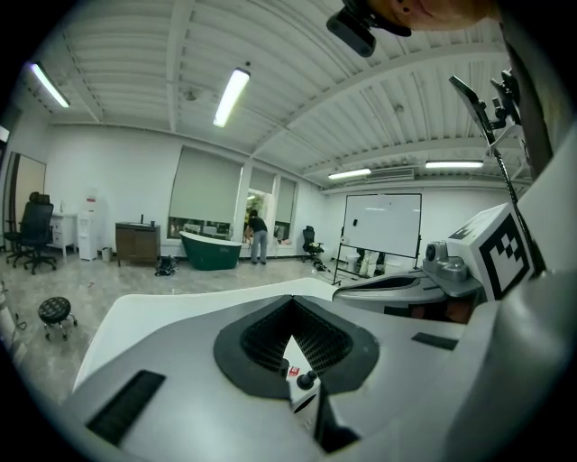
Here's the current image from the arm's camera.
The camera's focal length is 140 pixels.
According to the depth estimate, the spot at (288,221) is 4.4 m from the camera.
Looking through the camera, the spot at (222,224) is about 3.2 m away.
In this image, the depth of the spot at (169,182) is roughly 2.3 m.
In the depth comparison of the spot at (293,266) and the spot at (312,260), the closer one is the spot at (293,266).
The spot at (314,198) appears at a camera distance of 4.9 m.
